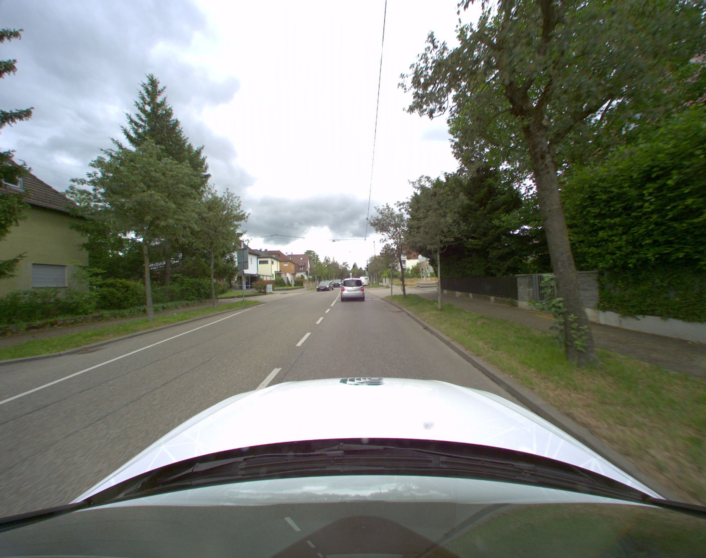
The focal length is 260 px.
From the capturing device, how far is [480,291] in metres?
13.1

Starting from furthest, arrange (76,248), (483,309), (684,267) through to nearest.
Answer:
(76,248)
(483,309)
(684,267)

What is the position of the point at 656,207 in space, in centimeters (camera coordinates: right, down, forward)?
(551, -128, 487)

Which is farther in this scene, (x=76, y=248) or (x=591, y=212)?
(x=76, y=248)

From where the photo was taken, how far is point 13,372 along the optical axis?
5272 millimetres

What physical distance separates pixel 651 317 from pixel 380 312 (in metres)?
7.95

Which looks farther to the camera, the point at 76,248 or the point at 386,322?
the point at 76,248

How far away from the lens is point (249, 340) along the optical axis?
677 cm

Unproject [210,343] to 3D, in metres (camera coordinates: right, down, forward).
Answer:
(-3.69, 1.64, 6.60)

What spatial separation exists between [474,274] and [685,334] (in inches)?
345

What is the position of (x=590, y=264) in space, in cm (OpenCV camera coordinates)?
(560, -29, 637)

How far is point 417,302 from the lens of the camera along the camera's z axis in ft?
41.7

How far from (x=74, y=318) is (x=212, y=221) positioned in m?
7.00

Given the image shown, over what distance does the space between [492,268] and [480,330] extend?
22.8 feet

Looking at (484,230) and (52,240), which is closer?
(484,230)

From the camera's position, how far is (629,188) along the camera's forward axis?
17.5 ft

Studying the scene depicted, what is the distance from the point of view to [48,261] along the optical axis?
16.5m

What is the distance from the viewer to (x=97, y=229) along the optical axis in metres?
16.9

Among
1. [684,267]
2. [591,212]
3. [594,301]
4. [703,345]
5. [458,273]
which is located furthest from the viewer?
[458,273]

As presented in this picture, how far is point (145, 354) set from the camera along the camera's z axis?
19.6ft

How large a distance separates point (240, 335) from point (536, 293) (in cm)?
974

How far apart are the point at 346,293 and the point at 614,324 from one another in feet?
43.0

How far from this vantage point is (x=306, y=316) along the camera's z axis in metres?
10.9
